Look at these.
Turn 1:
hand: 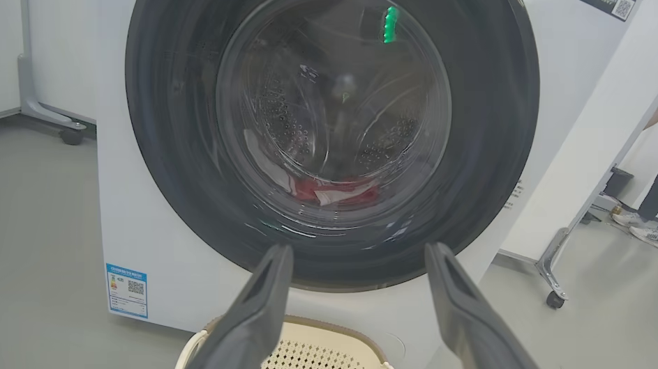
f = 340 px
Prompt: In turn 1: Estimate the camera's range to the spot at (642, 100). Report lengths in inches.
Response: About 33.6 inches from the camera.

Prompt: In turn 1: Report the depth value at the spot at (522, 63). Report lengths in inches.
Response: That's 13.2 inches.

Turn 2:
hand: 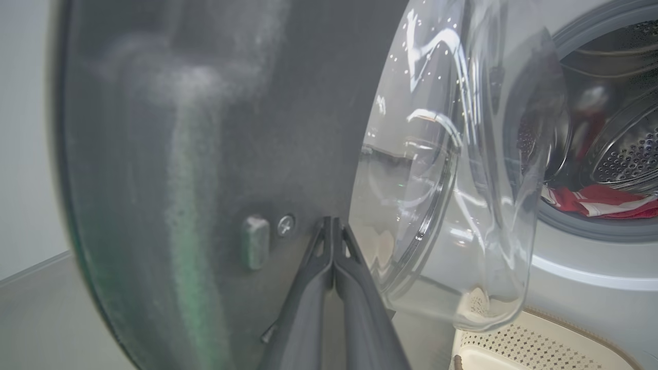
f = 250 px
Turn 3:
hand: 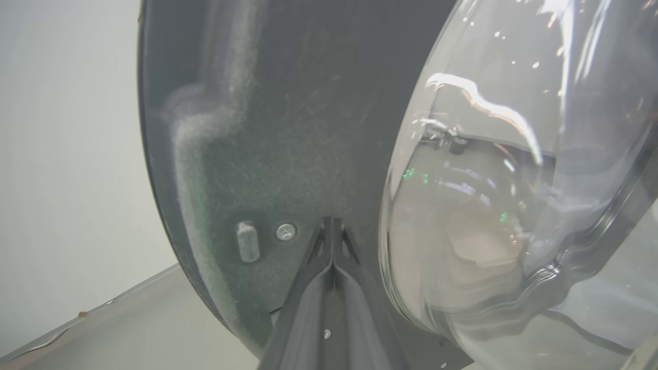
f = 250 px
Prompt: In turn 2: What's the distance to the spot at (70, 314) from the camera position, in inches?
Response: Around 19.5 inches.

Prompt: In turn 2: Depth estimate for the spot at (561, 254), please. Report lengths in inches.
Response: It's 15.3 inches away.

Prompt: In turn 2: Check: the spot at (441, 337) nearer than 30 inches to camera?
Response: Yes

